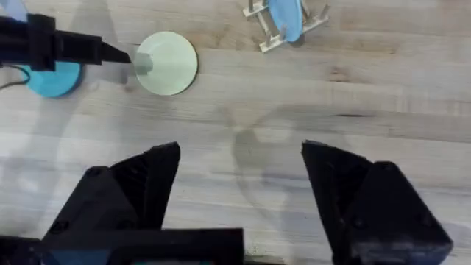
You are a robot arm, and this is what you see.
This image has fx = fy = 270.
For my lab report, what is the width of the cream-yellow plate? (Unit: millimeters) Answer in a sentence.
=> The breadth of the cream-yellow plate is about 118 millimetres.
